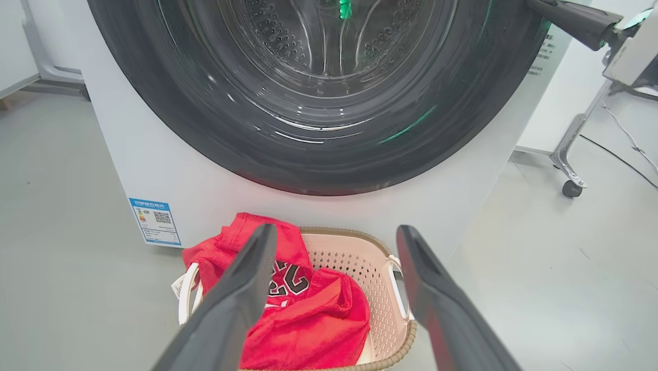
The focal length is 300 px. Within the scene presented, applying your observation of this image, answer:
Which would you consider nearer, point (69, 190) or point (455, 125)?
point (455, 125)

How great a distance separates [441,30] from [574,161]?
1329mm

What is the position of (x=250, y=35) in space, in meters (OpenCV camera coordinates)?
(-0.099, -0.191, 0.398)

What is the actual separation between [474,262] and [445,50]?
1.713 feet

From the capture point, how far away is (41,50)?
101.0 cm

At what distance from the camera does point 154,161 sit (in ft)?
1.525

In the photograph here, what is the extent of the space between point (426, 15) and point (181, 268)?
22.74 inches

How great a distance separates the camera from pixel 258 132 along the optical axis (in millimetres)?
407

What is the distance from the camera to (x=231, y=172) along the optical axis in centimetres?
46.6

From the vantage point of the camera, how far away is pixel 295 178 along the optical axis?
42.4cm

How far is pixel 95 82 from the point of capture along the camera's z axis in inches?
15.85

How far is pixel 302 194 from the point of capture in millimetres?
449

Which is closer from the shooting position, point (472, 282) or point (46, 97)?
point (472, 282)

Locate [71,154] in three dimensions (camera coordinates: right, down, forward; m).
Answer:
(-0.696, -0.084, 0.827)

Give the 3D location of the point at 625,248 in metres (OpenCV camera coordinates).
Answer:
(0.879, 0.183, 0.814)

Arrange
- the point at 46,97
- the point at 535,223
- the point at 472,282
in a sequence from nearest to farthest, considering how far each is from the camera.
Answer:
1. the point at 472,282
2. the point at 535,223
3. the point at 46,97

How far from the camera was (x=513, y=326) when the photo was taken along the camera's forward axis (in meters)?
0.561

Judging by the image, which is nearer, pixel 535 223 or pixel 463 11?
pixel 463 11

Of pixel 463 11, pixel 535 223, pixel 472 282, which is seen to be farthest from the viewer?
pixel 535 223

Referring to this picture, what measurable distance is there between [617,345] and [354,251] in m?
0.588

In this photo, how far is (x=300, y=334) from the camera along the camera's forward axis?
0.418 meters

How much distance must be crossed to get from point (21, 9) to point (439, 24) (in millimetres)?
1262

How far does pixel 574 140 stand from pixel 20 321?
1.548 meters
